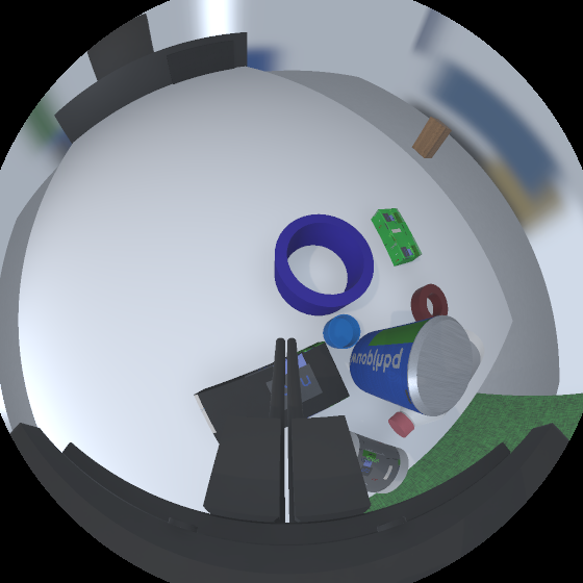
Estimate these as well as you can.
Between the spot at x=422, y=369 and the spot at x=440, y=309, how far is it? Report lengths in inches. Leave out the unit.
7
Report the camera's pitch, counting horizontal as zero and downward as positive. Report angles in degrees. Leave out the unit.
73
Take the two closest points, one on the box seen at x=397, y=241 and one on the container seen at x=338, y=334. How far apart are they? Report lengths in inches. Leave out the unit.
4
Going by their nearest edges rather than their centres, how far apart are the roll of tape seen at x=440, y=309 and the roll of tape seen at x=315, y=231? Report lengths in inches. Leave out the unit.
3
